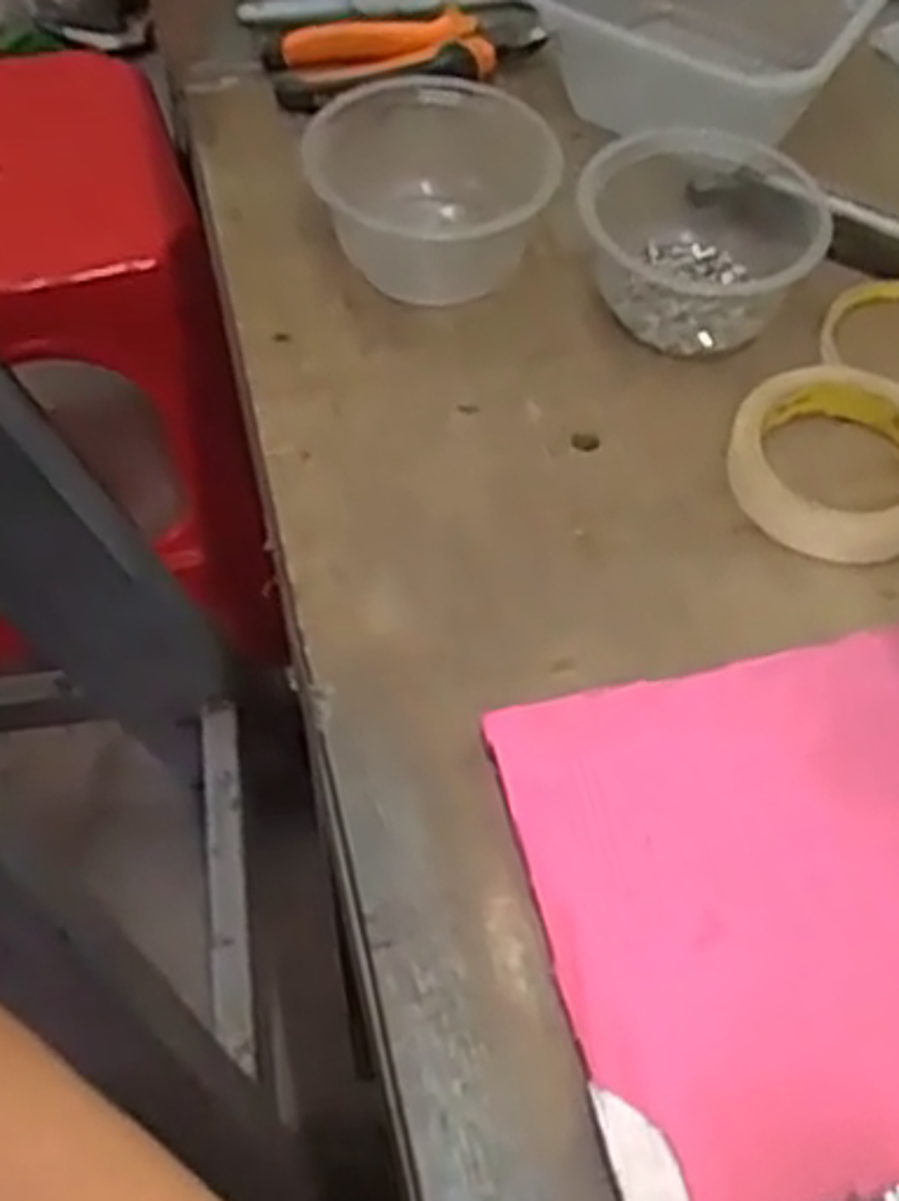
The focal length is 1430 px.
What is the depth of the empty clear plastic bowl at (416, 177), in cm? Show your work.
Edge pixels: (301, 164), (565, 164)
Real size ≈ 12.5 cm
Size in the image = 565 − 301 = 264 px
Distance = focal length × real size ÷ size in the image = 1430 × 12.5 ÷ 264 = 67.7 cm
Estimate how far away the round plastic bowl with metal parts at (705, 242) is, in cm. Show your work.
Edge pixels: (581, 222), (833, 222)
Real size ≈ 12.1 cm
Size in the image = 833 − 581 = 252 px
Distance = focal length × real size ÷ size in the image = 1430 × 12.1 ÷ 252 = 68.7 cm
